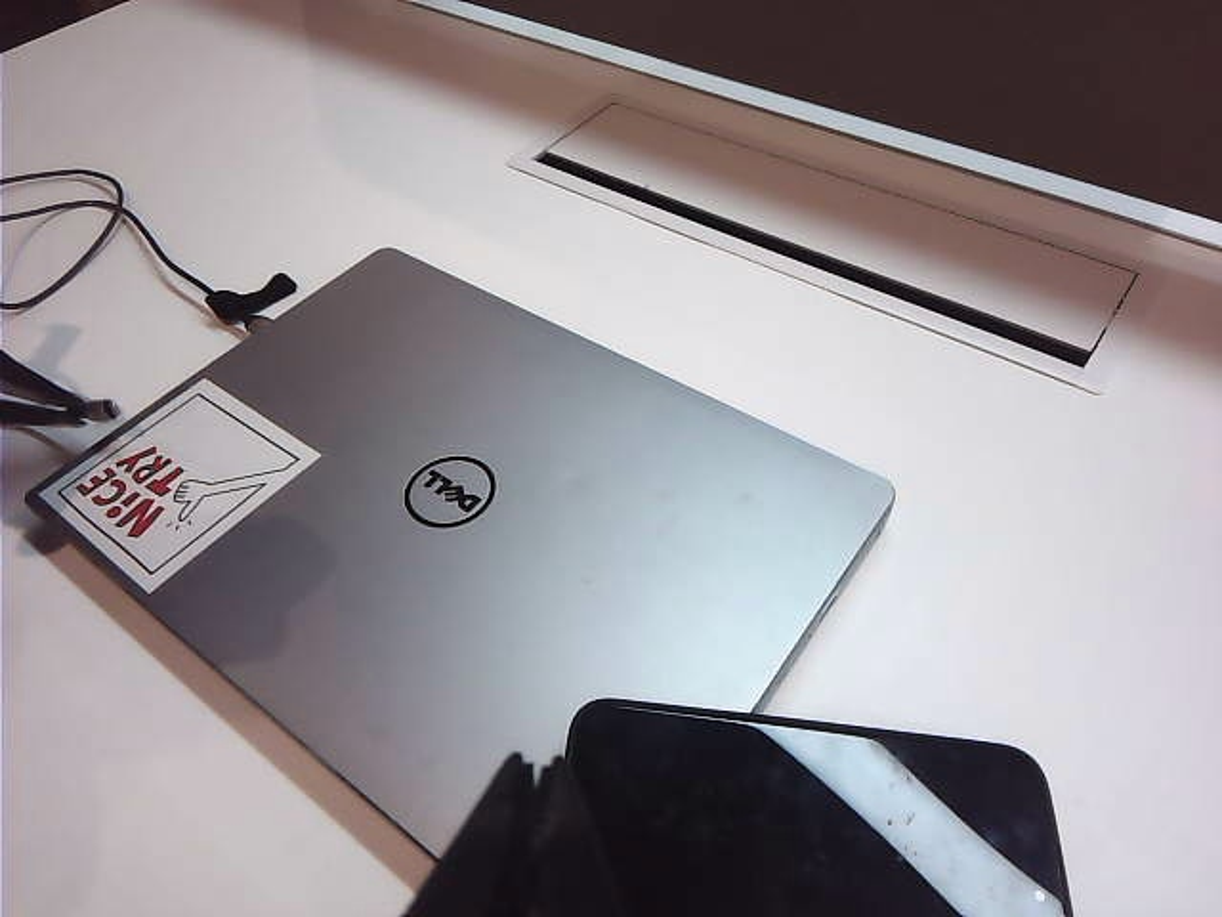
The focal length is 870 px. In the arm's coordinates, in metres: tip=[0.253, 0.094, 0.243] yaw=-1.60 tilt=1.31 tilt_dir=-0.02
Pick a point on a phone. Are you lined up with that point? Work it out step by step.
Phone: at (820, 814)
Going straight down, the gripper lands: below the picture
Gap right in the picture ≈ 0.070 m
Gap up in the picture ≈ 0.074 m
Picture right, in the arm's axes = (cos(yaw), sin(yaw)) = (cos(-1.60), sin(-1.60)) = (-0.029, -1.000)
Picture up, in the arm's axes = (-sin(yaw), cos(yaw)) = (1.000, -0.029)
Move = gap right × picture right + gap up × picture up = 0.070 × (-0.029, -1.000) + 0.074 × (1.000, -0.029) = (0.072, -0.072) m
Goal = tip + move = (0.253, 0.094) + (0.072, -0.072) = (0.325, 0.022) m
Distance to move = √(0.072² + (-0.072)²) = 0.102 m
Lined up (within 0.02 m)? 0.102 ≥ 0.02, so no
